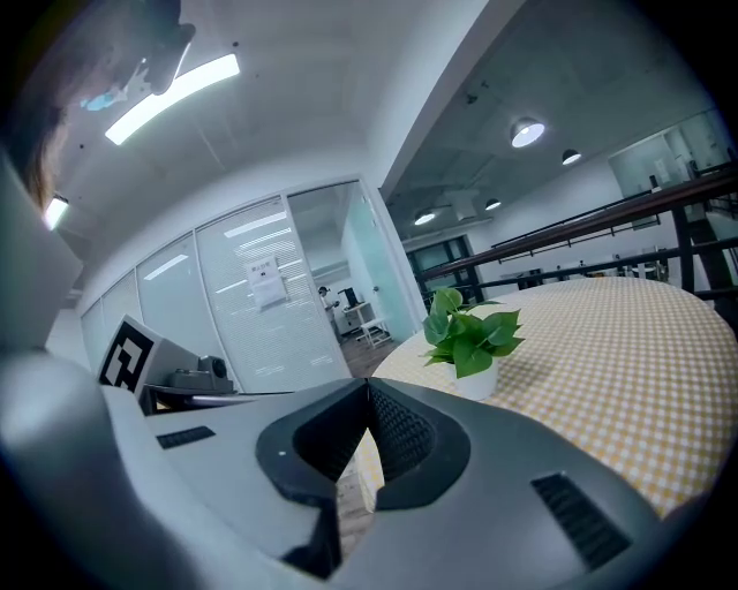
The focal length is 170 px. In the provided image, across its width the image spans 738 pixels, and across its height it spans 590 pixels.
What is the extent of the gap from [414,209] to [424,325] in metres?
5.277

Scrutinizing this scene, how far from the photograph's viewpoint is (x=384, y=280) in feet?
7.386

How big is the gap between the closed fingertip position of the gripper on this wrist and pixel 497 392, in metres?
0.331

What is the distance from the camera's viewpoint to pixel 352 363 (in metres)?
2.756

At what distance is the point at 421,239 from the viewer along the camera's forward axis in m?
5.334

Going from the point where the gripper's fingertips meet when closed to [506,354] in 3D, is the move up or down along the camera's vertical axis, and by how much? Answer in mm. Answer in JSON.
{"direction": "down", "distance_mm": 47}

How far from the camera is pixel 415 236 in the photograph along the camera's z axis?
4951 millimetres

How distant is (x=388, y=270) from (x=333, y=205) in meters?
1.241

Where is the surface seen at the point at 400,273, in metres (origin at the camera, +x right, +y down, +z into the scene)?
(0.371, -0.214, 1.866)

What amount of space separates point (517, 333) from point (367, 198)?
1951mm

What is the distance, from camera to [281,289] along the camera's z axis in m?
1.612

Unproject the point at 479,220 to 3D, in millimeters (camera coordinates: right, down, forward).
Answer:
(3994, -2584, 5286)

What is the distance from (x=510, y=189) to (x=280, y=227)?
622.3 centimetres

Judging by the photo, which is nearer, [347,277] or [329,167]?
[329,167]

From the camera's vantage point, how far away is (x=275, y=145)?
1.606 metres

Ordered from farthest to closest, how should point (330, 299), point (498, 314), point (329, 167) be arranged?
point (330, 299)
point (329, 167)
point (498, 314)

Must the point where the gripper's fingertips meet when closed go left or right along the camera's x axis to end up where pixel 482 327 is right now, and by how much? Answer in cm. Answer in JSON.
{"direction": "right", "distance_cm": 20.3}

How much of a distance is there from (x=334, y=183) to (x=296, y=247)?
873 millimetres

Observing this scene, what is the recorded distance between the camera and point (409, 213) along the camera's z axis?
15.595ft

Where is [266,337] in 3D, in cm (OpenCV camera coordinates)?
(-98.2, 43.3, 154.8)

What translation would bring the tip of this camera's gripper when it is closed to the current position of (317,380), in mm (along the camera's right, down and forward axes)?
(-494, 844, 1523)

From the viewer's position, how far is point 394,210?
4.685 meters

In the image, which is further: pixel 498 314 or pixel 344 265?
pixel 344 265

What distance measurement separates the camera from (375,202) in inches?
73.60

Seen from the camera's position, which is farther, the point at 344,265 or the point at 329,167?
the point at 344,265

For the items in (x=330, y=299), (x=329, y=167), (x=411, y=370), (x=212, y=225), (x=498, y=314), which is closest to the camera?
(x=498, y=314)

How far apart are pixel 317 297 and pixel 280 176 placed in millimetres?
1458
